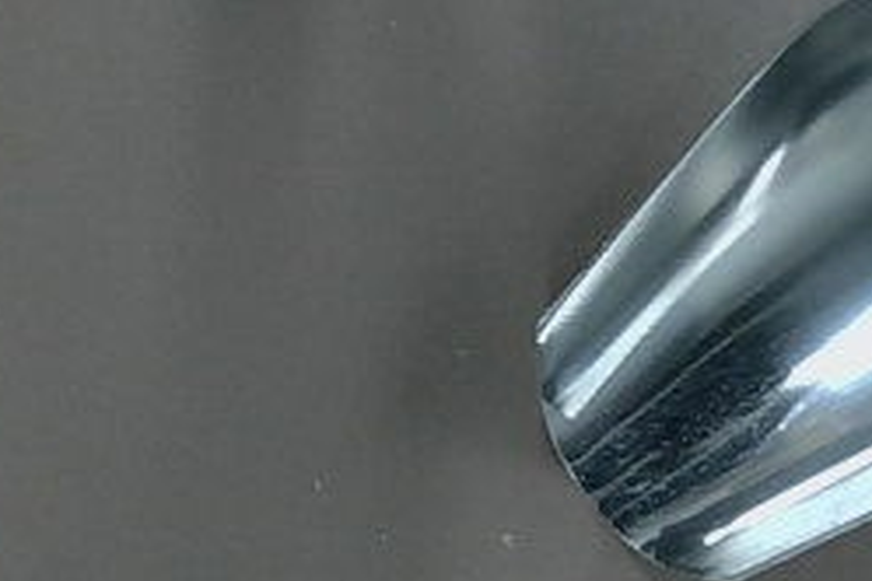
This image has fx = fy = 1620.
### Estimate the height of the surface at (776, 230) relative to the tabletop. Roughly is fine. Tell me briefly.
It's 25mm up.

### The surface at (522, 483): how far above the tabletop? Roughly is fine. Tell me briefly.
Its height is 0mm.

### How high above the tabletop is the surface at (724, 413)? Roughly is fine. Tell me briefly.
Its height is 19mm.

